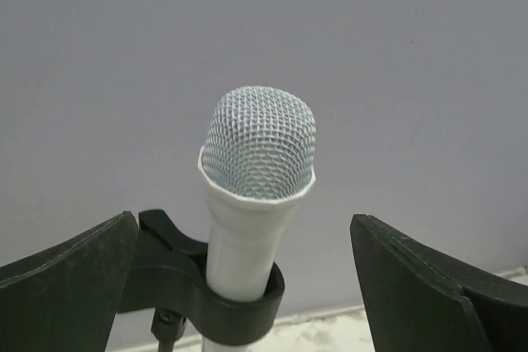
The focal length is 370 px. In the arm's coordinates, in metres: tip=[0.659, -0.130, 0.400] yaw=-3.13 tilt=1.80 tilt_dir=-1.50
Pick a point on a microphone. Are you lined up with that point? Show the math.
Microphone: pixel (255, 164)
Where the gripper would land if it went straight down: (245, 225)
Gap right in the picture ≈ -0.003 m
Gap up in the picture ≈ 0.005 m
Picture right, in the arm's axes = (cos(yaw), sin(yaw)) = (cos(-3.13), sin(-3.13)) = (-1.000, -0.012)
Picture up, in the arm's axes = (-sin(yaw), cos(yaw)) = (0.012, -1.000)
Move = gap right * picture right + gap up * picture up = -0.003 * (-1.000, -0.012) + 0.005 * (0.012, -1.000) = (0.003, -0.005) m
Goal = tip + move = (0.659, -0.130) + (0.003, -0.005) = (0.662, -0.135) m
Distance to move = sqrt(0.003^2 + (-0.005)^2) = 0.006 m
Lined up (within 0.02 m)? 0.006 < 0.02, so yes
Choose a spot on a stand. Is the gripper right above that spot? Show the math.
Stand: pixel (166, 279)
Where the gripper would land if it went straight down: (245, 225)
Gap right in the picture ≈ -0.030 m
Gap up in the picture ≈ 0.019 m, after correcting for the viewing angle (in raw pixels, the point is below the landing spot)
Picture right, in the arm's axes = (cos(yaw), sin(yaw)) = (cos(-3.13), sin(-3.13)) = (-1.000, -0.012)
Picture up, in the arm's axes = (-sin(yaw), cos(yaw)) = (0.012, -1.000)
Move = gap right * picture right + gap up * picture up = -0.030 * (-1.000, -0.012) + 0.019 * (0.012, -1.000) = (0.030, -0.019) m
Goal = tip + move = (0.659, -0.130) + (0.030, -0.019) = (0.689, -0.149) m
Distance to move = sqrt(0.030^2 + (-0.019)^2) = 0.036 m
Lined up (within 0.02 m)? 0.036 >= 0.02, so no
